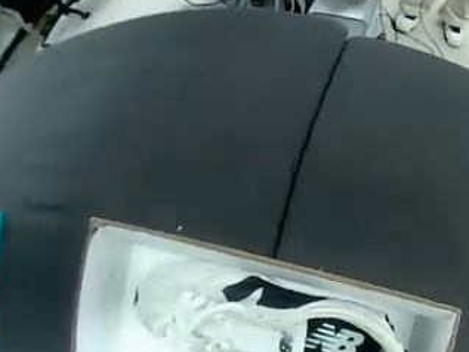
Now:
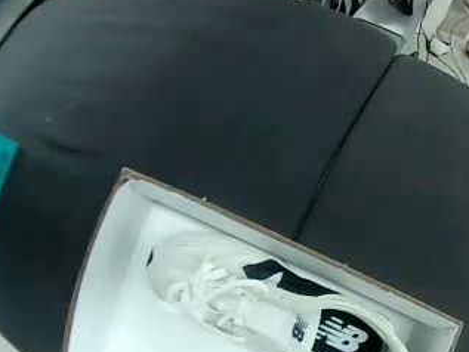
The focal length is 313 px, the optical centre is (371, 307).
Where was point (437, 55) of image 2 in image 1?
[405, 32]
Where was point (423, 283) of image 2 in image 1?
[417, 271]
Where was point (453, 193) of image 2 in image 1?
[433, 171]
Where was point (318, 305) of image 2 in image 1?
[302, 316]
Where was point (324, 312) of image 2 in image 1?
[311, 322]
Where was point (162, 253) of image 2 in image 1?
[145, 291]
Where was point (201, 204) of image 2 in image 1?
[167, 238]
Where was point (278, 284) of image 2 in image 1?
[258, 302]
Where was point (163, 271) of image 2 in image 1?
[149, 307]
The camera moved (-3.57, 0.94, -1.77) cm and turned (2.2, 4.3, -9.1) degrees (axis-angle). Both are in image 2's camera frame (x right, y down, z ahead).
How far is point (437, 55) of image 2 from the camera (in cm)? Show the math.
In image 1: (405, 32)
Lens distortion: too large to triangulate
Depth: about 116.3 cm
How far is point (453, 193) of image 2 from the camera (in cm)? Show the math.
In image 1: (433, 171)
Lens distortion: too large to triangulate
Depth: about 40.5 cm
